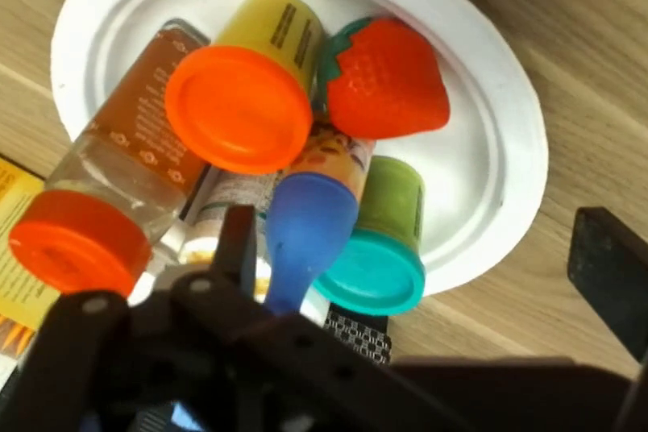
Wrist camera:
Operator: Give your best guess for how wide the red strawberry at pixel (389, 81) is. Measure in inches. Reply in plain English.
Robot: The span of the red strawberry at pixel (389, 81) from edge to edge is 1.7 inches.
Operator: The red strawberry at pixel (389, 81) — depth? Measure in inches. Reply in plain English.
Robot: The red strawberry at pixel (389, 81) sits 8.0 inches from the camera.
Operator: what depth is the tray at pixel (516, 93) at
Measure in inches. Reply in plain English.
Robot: The camera is separated from the tray at pixel (516, 93) by 8.2 inches.
